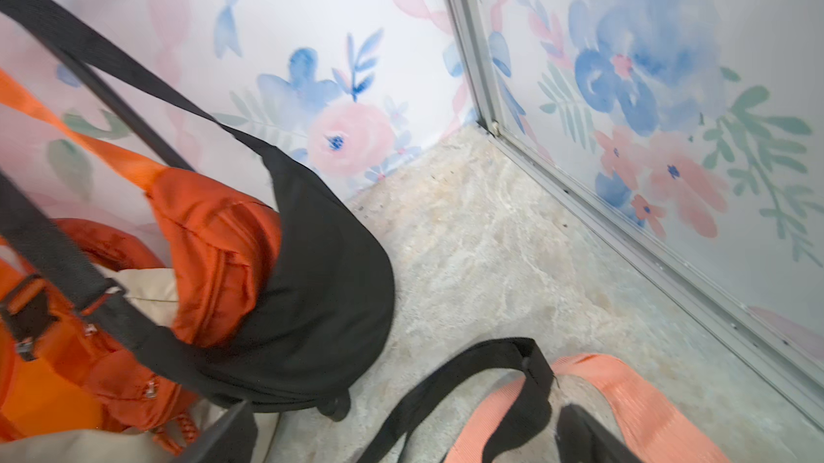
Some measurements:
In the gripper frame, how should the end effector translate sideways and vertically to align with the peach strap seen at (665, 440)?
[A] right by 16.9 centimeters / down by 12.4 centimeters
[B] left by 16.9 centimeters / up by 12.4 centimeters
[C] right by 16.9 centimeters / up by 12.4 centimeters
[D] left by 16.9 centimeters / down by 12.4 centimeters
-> [A] right by 16.9 centimeters / down by 12.4 centimeters
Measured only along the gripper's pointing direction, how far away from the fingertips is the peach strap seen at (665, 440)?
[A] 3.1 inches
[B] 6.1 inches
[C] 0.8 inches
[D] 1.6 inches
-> [A] 3.1 inches
